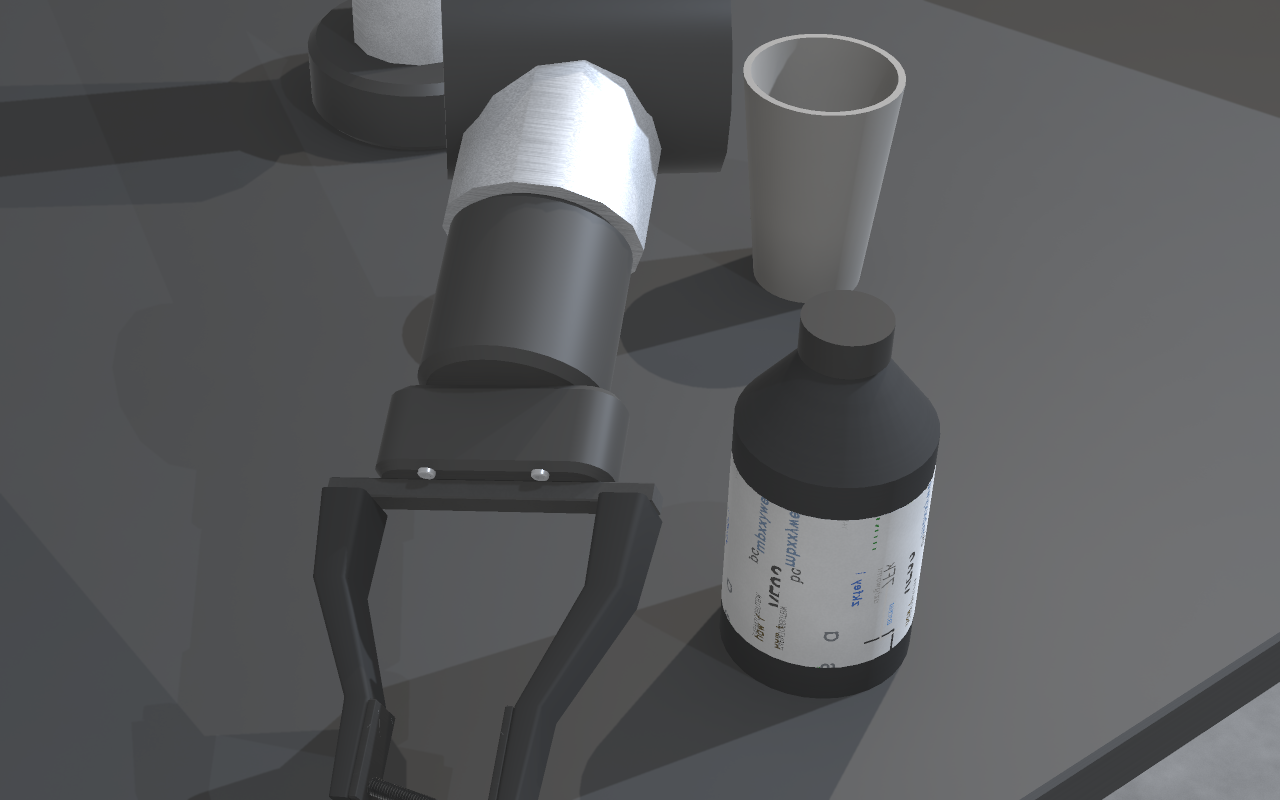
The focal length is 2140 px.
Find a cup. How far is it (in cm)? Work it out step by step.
Location: (816, 157)
Opposite edges: (748, 171), (886, 164)
Span in pixels = √((886 - 748)² + (171 - 164)²) = 138 px
Real span ≈ 5.6 cm
Distance = focal length · real span / span in pixels = 2140 · 5.6 / 138 = 86.8 cm
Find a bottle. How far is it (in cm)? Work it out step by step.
Location: (828, 506)
Opposite edges: (729, 485), (930, 502)
Span in pixels = √((930 - 729)² + (502 - 485)²) = 202 px
Real span ≈ 6.6 cm
Distance = focal length · real span / span in pixels = 2140 · 6.6 / 202 = 69.9 cm
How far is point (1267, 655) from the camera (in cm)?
76.4
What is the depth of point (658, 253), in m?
0.940
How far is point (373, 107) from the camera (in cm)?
98.6
